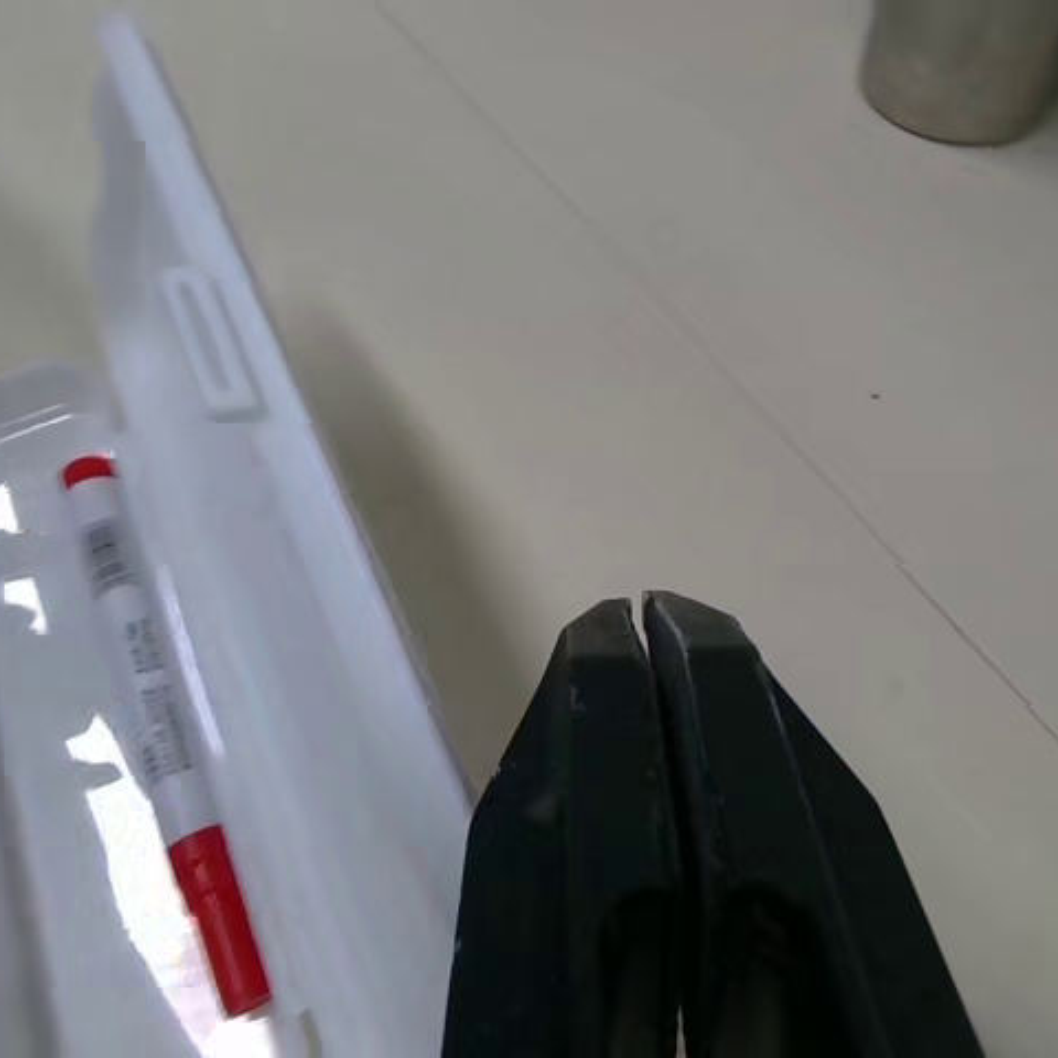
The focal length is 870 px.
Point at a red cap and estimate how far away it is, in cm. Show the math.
Position in the image: (203, 869)
Edges: (193, 835), (251, 1010)
Span in pixels = √((251 − 193)² + (1010 − 835)²) = 184 px
Physical span ≈ 3.3 cm
Distance from the camera = focal length × physical span / span in pixels = 870 × 3.3 / 184 = 15.6 cm
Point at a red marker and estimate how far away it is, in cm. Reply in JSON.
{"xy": [155, 695], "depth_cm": 17.9}
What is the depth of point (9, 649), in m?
0.196
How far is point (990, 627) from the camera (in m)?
0.220
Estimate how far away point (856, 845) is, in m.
0.064
